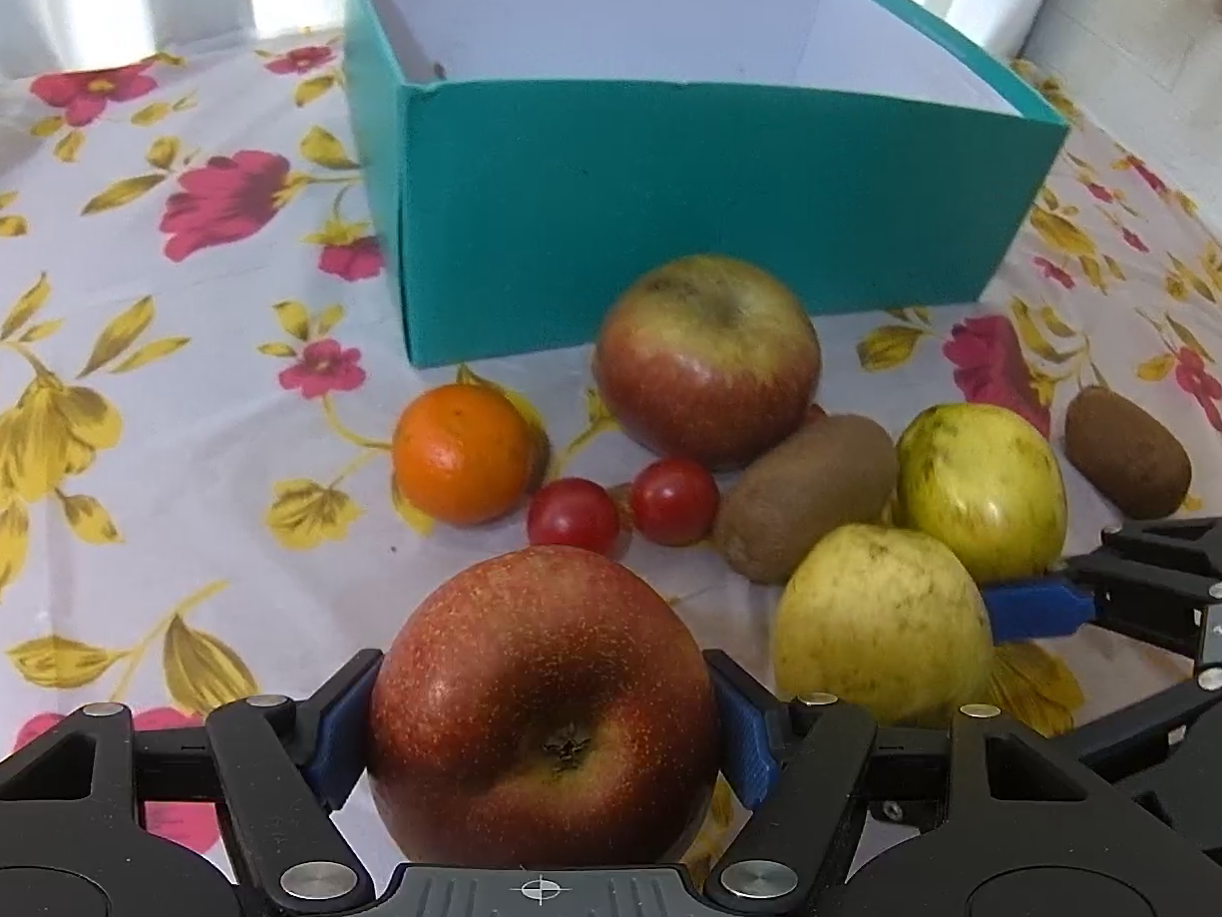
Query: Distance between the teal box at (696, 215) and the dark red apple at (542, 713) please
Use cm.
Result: 18.3 cm
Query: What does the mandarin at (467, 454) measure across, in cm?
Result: 4.3 cm
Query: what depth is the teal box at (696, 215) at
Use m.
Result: 0.231 m
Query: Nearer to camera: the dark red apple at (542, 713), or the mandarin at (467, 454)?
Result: the dark red apple
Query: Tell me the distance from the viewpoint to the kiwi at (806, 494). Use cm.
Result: 19.7 cm
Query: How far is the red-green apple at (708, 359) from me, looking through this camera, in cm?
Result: 20.2 cm
